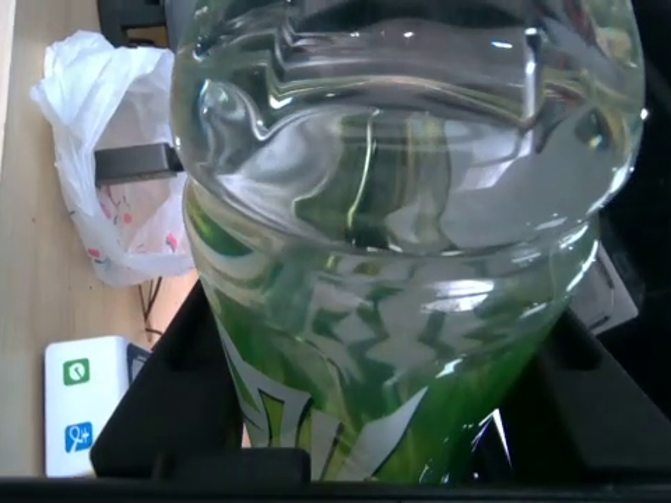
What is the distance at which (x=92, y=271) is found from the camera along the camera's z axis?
0.457m

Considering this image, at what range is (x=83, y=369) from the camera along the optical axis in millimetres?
284

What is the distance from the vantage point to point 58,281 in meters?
0.357

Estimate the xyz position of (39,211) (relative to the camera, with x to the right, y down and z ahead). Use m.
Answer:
(-0.226, -0.030, 0.349)

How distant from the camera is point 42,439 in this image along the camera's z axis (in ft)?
0.917

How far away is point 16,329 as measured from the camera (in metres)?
0.277

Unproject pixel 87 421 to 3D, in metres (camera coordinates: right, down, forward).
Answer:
(-0.148, 0.101, 0.272)

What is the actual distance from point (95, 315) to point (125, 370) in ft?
0.576

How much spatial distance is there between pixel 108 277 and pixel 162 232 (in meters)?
0.133

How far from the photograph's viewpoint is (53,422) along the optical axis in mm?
267

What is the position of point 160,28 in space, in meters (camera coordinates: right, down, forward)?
(-0.355, -0.452, 0.925)

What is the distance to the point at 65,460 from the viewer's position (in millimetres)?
260

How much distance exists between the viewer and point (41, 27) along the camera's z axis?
0.421 m

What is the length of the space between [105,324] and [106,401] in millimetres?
214

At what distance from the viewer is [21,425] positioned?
261mm
